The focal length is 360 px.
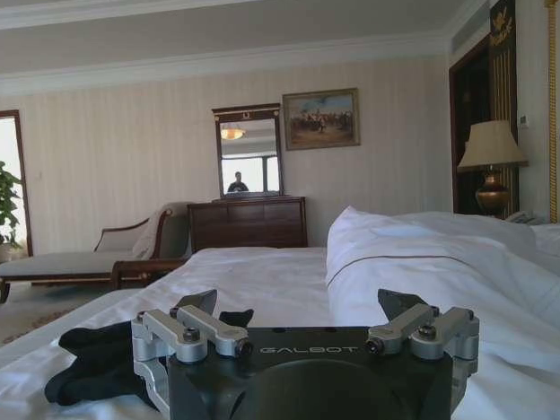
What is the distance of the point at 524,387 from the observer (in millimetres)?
361

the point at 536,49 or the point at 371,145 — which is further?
the point at 371,145

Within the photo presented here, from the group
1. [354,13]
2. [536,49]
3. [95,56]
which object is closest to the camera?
[536,49]

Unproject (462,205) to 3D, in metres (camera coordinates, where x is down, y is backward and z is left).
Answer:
(-0.041, -3.560, -1.841)

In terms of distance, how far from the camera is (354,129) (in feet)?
12.306

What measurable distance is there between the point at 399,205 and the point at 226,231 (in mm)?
1837

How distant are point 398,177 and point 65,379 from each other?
3.628 m

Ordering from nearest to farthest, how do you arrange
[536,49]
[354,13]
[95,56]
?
[536,49], [354,13], [95,56]

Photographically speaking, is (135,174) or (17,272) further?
(135,174)

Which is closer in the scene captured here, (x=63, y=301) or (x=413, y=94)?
(x=63, y=301)

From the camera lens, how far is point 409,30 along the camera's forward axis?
357.7 centimetres

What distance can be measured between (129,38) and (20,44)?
1.017 m

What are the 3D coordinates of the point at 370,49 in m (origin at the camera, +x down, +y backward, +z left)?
(-1.673, -3.704, -0.941)

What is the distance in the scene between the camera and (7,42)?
3261 millimetres

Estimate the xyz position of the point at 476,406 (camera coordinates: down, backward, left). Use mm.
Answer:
(194, -345, -194)

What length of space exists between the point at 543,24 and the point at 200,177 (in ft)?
10.290

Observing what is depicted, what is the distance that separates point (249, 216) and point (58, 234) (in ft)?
7.807

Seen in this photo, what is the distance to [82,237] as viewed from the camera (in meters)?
4.056

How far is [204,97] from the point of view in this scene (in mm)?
3872

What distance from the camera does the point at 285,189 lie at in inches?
151.52

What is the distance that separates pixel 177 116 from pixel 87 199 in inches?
55.78

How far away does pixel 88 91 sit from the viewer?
156.22 inches

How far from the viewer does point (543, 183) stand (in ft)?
7.352
